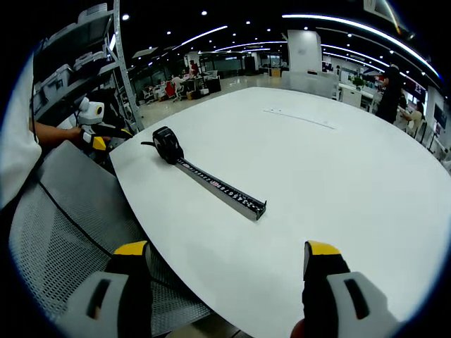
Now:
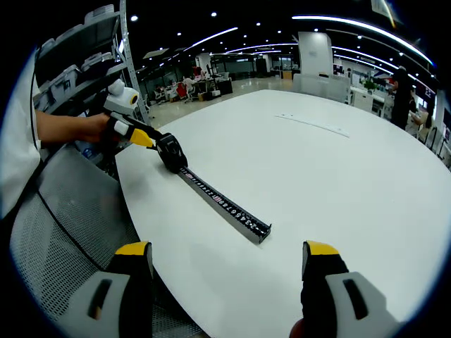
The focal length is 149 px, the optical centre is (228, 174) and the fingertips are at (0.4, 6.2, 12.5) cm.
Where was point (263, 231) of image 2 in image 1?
[259, 208]
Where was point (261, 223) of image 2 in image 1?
[256, 201]
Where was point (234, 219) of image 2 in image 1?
[232, 199]
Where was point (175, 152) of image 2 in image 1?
[172, 144]
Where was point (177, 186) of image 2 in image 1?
[175, 176]
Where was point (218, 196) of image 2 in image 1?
[216, 181]
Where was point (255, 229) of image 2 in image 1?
[252, 207]
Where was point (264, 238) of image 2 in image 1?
[261, 214]
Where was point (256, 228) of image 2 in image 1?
[252, 206]
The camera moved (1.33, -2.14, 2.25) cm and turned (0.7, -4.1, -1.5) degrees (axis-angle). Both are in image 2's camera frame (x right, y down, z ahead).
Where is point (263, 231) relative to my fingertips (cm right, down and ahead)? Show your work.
In image 1: (259, 208)
Lens distortion: too large to triangulate
Depth by eye ≈ 18.5 cm
Right of the camera ≈ 4.7 cm
Down from the camera ≈ 7.6 cm
Offset = (right, down, depth) − fingertips = (4.7, 7.6, 18.5) − (0.4, 6.2, 12.5) = (4.3, 1.4, 6.0) cm
Would the fingertips close on that exact spot? no
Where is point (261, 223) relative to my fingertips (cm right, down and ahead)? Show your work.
In image 1: (256, 201)
Lens distortion: too large to triangulate
Depth by eye ≈ 19.5 cm
Right of the camera ≈ 4.6 cm
Down from the camera ≈ 6.8 cm
Offset = (right, down, depth) − fingertips = (4.6, 6.8, 19.5) − (0.4, 6.2, 12.5) = (4.2, 0.6, 7.0) cm
Would the fingertips close on that exact spot? no
